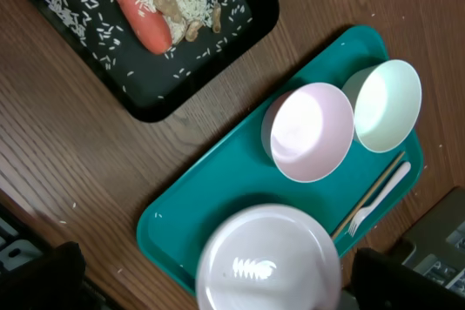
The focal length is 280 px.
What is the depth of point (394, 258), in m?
0.522
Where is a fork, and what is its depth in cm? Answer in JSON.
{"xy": [366, 210], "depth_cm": 46.7}
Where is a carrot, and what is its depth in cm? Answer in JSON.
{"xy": [151, 29], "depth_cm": 25.9}
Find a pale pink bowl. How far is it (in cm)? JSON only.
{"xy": [307, 123], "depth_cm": 36.8}
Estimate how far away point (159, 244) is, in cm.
35.4
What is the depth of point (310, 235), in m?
0.391
